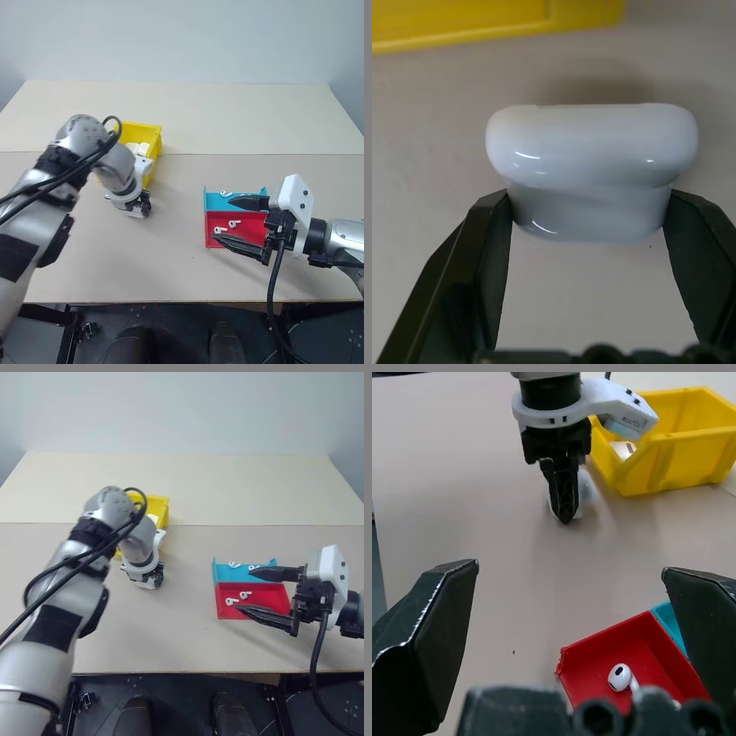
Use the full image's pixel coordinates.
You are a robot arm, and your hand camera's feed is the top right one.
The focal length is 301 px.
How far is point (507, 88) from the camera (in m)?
0.093
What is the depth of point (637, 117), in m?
0.076
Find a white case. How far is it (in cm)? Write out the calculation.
Position in the image: (590, 171)
Edges: (499, 174), (682, 171)
Size in pixels = √((682 − 499)² + (174 − 171)²) = 183 px
Real size ≈ 4.7 cm
Depth = focal length × real size / size in pixels = 301 × 4.7 / 183 = 7.7 cm
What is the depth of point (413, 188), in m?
0.113
